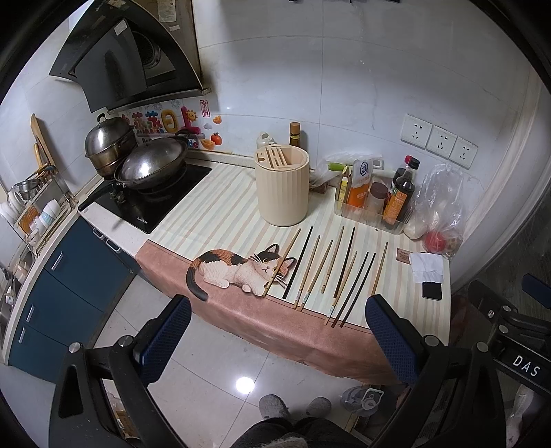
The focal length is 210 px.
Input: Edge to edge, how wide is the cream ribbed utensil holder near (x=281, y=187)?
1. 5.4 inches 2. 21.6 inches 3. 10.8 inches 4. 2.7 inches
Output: 1
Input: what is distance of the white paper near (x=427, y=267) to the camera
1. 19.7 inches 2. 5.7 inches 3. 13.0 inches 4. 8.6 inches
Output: 1
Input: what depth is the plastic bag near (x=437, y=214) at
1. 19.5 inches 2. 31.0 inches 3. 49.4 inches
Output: 1
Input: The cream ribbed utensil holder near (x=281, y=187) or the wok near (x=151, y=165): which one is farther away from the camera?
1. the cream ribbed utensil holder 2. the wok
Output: 2
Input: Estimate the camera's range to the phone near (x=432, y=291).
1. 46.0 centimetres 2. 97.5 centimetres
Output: 1
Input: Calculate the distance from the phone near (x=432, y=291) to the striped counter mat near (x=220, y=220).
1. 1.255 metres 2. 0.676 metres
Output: 2
